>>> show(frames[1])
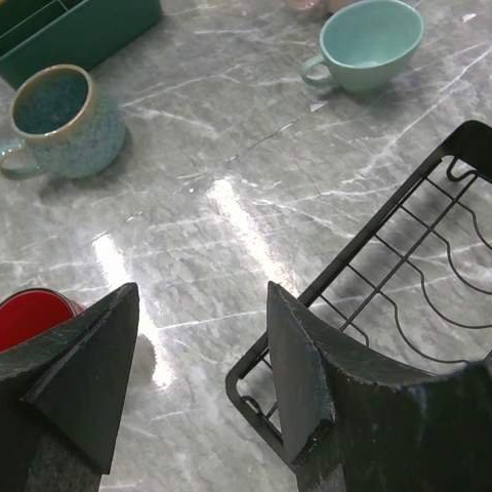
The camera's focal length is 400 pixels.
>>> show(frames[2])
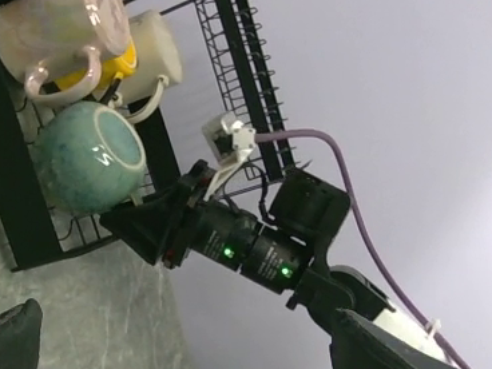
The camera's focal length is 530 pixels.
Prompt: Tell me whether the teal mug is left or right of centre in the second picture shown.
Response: left

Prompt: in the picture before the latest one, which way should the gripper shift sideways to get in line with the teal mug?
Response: right

